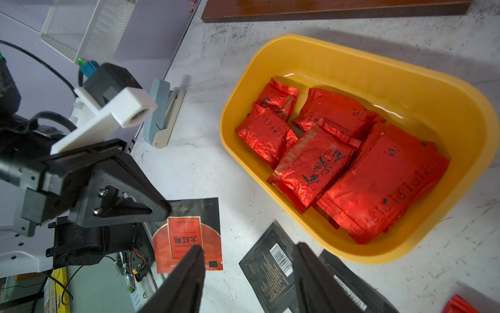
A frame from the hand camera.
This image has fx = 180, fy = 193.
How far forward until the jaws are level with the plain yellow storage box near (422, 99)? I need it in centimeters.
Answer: 10.4
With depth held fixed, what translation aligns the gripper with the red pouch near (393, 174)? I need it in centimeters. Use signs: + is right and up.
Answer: (+13.0, +0.2)
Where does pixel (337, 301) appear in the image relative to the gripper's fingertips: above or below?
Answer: below
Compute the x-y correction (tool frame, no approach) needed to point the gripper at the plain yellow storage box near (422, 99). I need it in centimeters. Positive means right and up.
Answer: (+16.1, +5.7)
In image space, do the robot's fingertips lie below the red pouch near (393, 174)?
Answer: yes
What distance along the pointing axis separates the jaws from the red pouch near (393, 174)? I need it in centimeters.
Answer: 7.1
